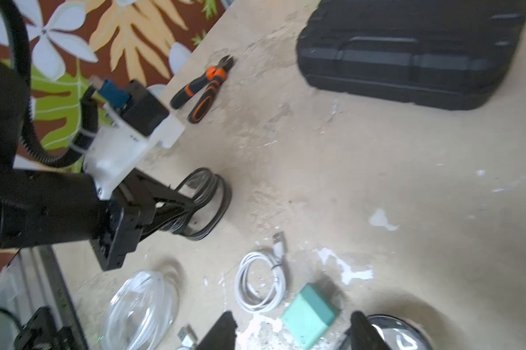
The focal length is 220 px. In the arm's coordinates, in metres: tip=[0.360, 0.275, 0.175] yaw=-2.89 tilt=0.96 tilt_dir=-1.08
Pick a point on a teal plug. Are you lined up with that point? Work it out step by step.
Teal plug: at (310, 317)
Spot straight below the gripper: (343, 319)
Error right in the picture ~ -0.029 m
Error up in the picture ~ 0.002 m
Picture right, in the arm's axes = (cos(yaw), sin(yaw)) = (cos(-2.89), sin(-2.89)) = (-0.969, -0.249)
Picture up, in the arm's axes = (-sin(yaw), cos(yaw)) = (0.249, -0.969)
Move = error right * picture right + error up * picture up = -0.029 * (-0.969, -0.249) + 0.002 * (0.249, -0.969) = (0.029, 0.005) m
New position = tip + move = (0.360, 0.275) + (0.029, 0.005) = (0.389, 0.280) m
Distance to move = sqrt(0.029**2 + 0.005**2) = 0.029 m
Lined up (within 0.02 m)? 0.029 >= 0.02, so no
